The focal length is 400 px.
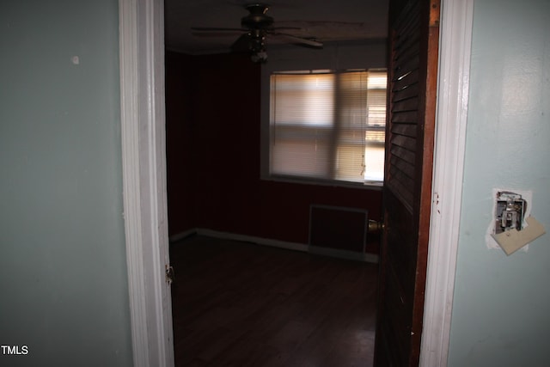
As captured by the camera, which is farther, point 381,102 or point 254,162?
point 254,162

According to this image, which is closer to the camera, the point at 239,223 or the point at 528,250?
the point at 528,250

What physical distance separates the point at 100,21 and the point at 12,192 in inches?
25.9

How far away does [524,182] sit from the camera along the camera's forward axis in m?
0.95

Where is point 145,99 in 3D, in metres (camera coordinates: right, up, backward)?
(-0.39, 0.25, -1.21)

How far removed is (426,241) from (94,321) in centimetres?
112

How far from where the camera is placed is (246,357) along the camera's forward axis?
2738mm

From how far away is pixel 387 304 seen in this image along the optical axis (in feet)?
5.33

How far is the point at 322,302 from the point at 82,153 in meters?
2.81

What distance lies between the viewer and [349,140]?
4.54 metres

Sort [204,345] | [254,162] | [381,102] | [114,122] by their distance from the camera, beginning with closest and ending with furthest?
1. [114,122]
2. [204,345]
3. [381,102]
4. [254,162]

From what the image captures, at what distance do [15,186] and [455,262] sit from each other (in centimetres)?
139

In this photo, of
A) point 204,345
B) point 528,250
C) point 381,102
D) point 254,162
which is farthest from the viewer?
point 254,162

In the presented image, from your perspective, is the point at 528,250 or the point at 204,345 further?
the point at 204,345

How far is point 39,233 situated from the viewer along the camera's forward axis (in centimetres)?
136

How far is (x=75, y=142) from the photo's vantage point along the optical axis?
129 cm

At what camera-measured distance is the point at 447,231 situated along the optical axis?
0.99m

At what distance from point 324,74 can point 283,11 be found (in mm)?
1468

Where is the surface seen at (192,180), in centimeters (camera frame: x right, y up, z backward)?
(-113, 4, -552)

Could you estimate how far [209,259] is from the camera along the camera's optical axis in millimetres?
4660

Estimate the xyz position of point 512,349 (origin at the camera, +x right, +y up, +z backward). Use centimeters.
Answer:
(61, -43, -103)

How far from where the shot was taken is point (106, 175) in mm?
1281

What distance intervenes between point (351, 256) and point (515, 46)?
3.92 metres
